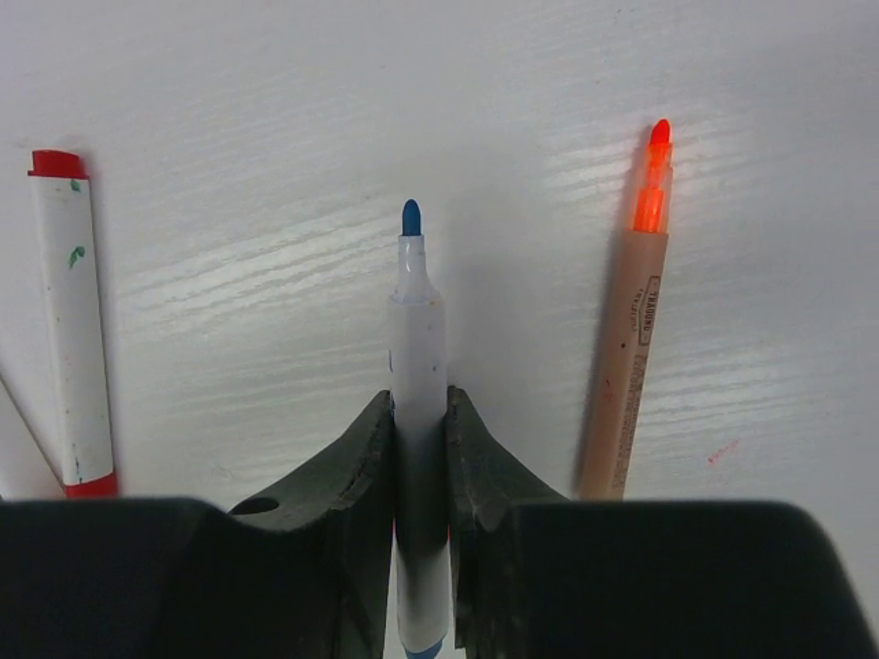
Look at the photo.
**Q: how far are the fingertips from the pen located at (609,431)? Measure in centimeters.**
5.0 centimeters

